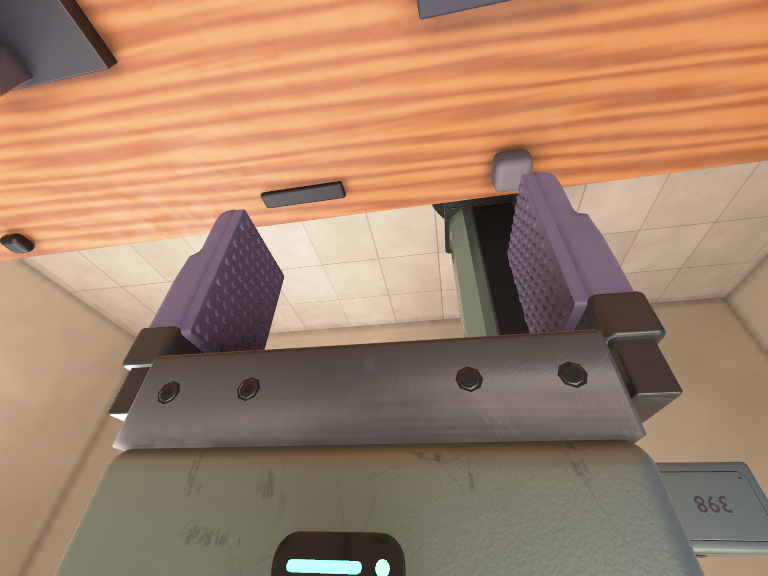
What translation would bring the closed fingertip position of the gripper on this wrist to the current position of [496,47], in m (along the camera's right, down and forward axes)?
(0.113, -0.221, 0.211)

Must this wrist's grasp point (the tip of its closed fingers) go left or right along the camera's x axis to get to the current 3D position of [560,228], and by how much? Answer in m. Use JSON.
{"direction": "right", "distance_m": 0.047}

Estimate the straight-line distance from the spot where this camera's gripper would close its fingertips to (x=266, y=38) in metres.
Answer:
0.331

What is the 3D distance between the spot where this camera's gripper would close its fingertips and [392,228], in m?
1.444

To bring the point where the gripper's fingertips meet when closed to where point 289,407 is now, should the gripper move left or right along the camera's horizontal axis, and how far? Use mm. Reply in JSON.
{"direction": "left", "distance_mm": 18}

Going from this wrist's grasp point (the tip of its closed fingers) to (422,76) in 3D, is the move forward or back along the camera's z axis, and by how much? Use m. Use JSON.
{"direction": "forward", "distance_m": 0.233}

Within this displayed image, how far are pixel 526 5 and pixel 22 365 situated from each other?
8.289 feet

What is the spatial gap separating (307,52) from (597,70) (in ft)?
0.992

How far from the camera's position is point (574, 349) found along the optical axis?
0.062 metres

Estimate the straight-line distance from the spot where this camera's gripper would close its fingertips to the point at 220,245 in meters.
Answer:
0.057

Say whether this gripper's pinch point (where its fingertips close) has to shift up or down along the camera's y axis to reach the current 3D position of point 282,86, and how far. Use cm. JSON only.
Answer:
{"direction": "up", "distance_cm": 20.1}

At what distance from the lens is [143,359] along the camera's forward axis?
0.083 m

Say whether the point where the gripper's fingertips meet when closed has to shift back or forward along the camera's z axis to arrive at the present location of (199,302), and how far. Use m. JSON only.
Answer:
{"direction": "back", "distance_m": 0.034}

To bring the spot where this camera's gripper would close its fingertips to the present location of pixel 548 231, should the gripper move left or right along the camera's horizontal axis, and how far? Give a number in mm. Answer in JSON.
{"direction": "right", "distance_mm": 44}

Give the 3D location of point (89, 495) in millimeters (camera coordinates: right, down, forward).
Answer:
(-1595, 1124, 1833)

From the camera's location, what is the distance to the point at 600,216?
147.1 centimetres

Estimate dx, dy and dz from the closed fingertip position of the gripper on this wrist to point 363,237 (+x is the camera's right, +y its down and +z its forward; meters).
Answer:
(-0.097, -0.217, 1.469)

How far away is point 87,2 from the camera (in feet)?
1.049

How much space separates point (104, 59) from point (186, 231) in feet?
0.816

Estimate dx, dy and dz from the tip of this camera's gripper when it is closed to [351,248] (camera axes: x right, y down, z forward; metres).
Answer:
(-0.159, -0.172, 1.527)
